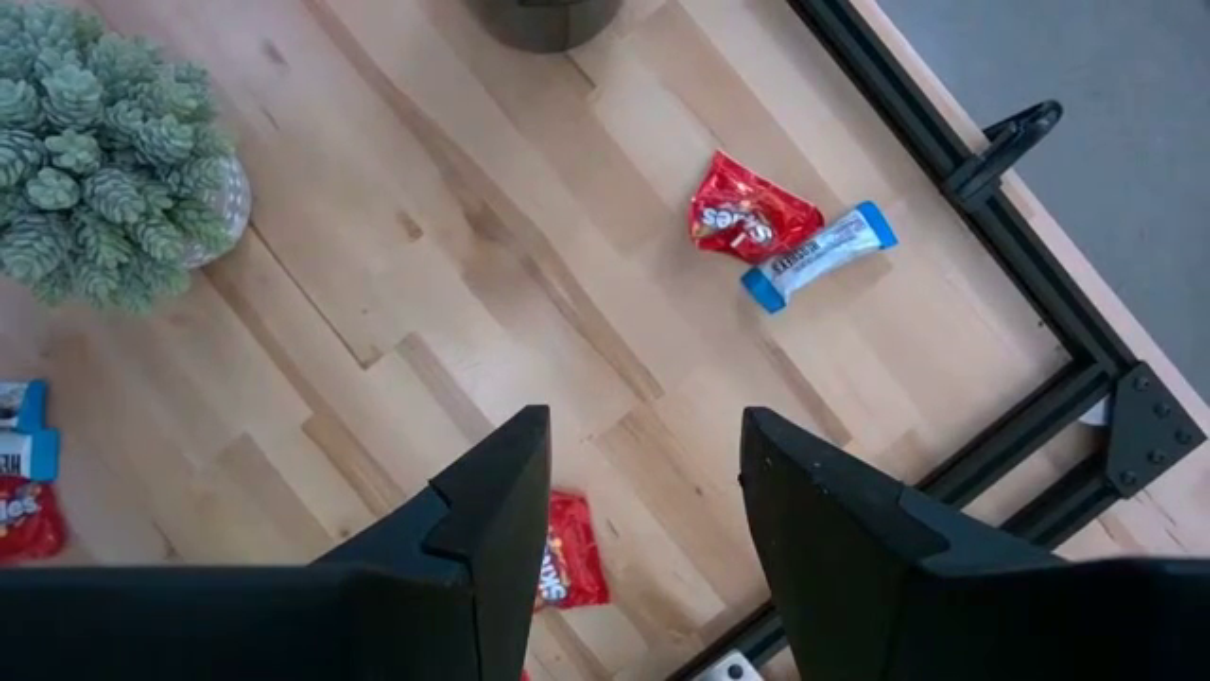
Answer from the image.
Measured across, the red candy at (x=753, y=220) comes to 6.7 cm.
